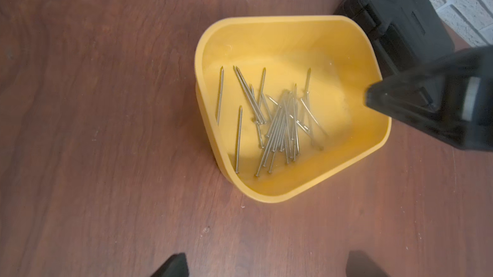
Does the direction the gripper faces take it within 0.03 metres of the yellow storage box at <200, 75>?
No
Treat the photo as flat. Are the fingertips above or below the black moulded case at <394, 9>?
Below
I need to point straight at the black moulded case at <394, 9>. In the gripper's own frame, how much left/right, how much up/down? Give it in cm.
20 centimetres to the right, 11 centimetres up
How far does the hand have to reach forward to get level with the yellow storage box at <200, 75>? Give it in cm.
12 centimetres
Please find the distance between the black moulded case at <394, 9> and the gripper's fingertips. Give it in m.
0.39 metres
